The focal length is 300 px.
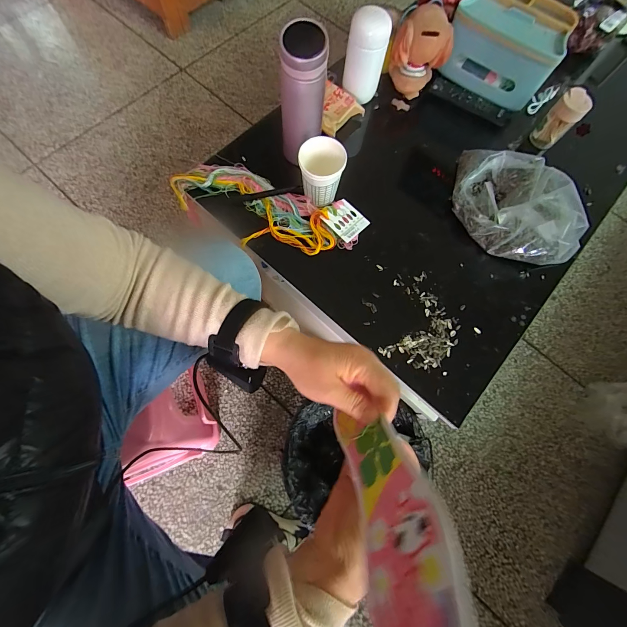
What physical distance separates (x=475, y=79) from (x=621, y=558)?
3.420 feet

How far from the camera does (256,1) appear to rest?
3.988 ft

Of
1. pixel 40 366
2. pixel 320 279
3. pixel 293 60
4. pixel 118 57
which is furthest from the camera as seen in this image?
pixel 118 57

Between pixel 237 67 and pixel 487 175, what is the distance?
105.6 cm

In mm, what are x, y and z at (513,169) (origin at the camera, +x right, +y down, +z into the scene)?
(353, -253, 527)

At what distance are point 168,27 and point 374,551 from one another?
1.723 meters

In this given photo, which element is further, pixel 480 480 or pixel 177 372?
pixel 480 480

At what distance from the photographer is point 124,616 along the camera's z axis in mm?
289

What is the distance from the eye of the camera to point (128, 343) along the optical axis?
38.1 cm

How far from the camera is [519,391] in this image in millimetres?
818

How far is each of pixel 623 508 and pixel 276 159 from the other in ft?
3.822

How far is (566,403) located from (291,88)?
3.261ft

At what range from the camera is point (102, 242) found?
0.259 metres

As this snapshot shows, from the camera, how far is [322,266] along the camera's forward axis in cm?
49.0

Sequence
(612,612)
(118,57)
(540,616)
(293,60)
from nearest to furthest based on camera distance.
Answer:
(293,60)
(612,612)
(540,616)
(118,57)

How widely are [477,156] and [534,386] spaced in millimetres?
648

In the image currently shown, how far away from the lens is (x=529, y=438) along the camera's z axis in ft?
2.579

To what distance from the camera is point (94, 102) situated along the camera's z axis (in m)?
1.032

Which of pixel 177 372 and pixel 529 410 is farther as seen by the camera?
pixel 529 410

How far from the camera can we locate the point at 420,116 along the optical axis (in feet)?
2.115

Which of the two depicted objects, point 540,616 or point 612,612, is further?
point 540,616

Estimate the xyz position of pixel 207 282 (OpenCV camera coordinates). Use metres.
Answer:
(-0.111, -0.032, 0.314)

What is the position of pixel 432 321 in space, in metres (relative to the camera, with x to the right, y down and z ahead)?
(0.189, 0.013, 0.474)
